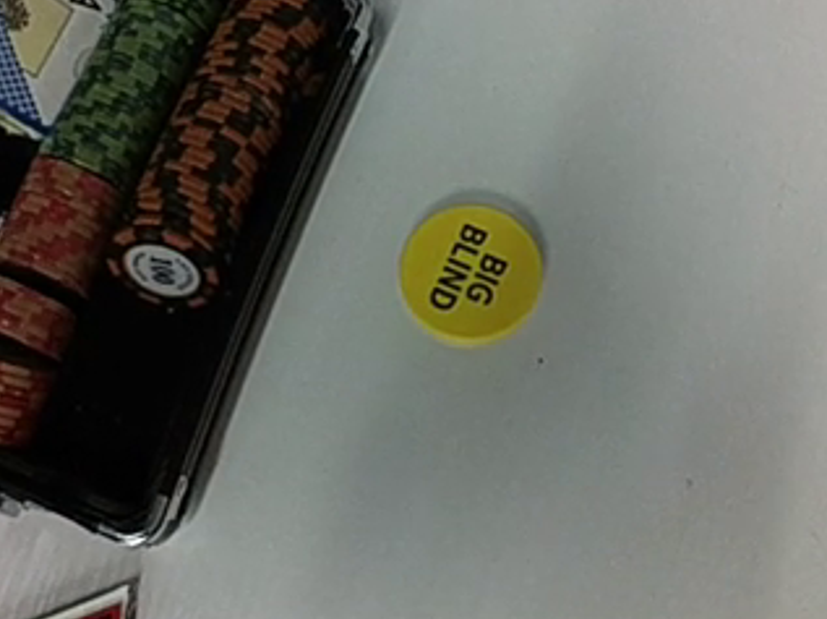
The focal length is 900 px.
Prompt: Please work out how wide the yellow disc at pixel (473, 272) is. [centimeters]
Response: about 4.9 centimeters

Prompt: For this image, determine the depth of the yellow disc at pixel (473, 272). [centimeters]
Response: about 31.4 centimeters

